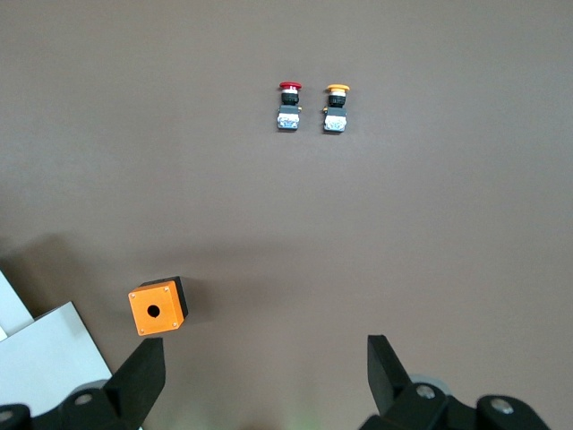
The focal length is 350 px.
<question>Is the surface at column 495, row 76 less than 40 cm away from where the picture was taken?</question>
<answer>no</answer>
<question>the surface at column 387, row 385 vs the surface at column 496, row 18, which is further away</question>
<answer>surface at column 496, row 18</answer>
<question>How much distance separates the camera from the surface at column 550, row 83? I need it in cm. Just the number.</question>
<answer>61.2</answer>
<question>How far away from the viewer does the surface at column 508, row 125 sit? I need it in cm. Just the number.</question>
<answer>62.1</answer>
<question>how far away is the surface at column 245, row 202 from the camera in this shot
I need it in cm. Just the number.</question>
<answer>63.3</answer>
